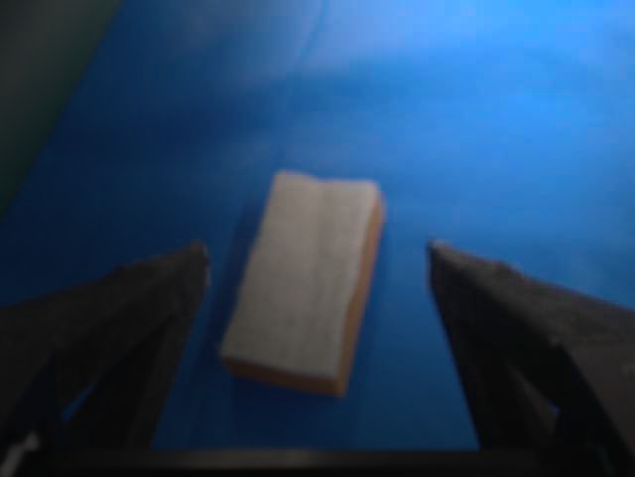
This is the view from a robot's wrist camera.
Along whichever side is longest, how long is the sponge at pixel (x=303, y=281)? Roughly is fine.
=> 100 mm
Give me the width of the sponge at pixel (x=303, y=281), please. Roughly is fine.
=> 62 mm
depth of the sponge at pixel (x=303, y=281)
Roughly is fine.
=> 279 mm
